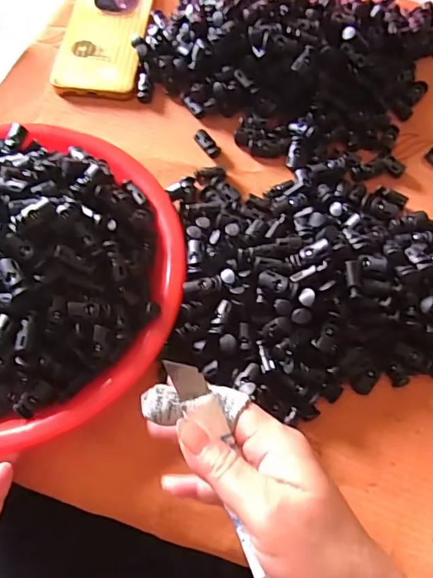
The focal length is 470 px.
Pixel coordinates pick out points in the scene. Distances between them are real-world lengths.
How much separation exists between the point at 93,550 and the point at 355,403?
21.7 centimetres

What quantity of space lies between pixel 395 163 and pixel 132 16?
0.993 feet

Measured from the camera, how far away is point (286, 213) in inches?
14.42

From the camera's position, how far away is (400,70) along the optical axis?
445 mm

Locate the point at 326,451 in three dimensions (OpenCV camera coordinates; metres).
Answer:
(0.073, 0.108, 0.306)

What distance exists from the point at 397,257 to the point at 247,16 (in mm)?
248

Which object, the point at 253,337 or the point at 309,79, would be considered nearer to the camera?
the point at 253,337

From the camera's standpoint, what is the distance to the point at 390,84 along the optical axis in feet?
1.439

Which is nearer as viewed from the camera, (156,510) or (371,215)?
(156,510)

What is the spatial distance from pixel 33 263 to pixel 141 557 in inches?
8.85

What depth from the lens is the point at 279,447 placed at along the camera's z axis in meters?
0.217

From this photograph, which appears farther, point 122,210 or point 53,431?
point 122,210

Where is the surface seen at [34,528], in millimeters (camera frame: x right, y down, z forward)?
(-131, 171, 322)

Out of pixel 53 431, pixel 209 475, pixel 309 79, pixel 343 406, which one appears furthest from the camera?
pixel 309 79

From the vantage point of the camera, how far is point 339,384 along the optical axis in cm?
32.0

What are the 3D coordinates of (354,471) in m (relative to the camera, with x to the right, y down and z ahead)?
(0.091, 0.120, 0.302)

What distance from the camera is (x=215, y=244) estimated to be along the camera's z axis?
340 millimetres

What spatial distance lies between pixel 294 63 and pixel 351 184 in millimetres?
110

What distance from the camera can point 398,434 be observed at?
1.029 ft

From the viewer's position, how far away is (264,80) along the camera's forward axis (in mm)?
419

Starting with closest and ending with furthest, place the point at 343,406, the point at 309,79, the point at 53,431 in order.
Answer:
1. the point at 53,431
2. the point at 343,406
3. the point at 309,79

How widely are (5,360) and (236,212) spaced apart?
0.203m

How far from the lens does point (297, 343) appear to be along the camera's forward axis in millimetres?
309
